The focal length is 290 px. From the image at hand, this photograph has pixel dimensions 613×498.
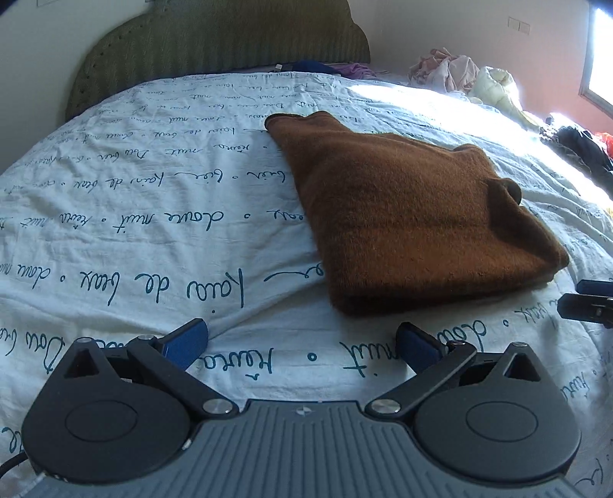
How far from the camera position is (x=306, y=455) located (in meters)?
0.05

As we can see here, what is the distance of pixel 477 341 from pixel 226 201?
207 mm

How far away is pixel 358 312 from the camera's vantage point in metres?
0.15

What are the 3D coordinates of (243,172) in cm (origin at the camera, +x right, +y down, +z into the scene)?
(-5.6, -8.2, 26.3)

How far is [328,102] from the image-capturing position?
487mm

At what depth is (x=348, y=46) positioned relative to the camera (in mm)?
1616

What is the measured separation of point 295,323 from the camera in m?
0.14

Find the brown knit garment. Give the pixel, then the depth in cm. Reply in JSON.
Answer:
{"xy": [405, 214], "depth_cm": 16.4}

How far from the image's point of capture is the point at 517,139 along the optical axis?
0.47m

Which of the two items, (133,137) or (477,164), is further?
(133,137)

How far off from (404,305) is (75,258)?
0.740 feet

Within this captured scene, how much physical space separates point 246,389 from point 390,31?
2574 mm

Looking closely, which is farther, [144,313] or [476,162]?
[476,162]

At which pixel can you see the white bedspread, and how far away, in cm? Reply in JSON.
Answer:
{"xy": [161, 238], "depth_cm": 18.7}

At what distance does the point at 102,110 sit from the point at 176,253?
1.594 ft

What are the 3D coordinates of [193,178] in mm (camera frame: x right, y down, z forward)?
(-102, -75, 250)

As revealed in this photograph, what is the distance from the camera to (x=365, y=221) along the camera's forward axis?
15.7 centimetres

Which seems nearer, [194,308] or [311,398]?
[311,398]

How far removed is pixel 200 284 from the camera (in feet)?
0.53
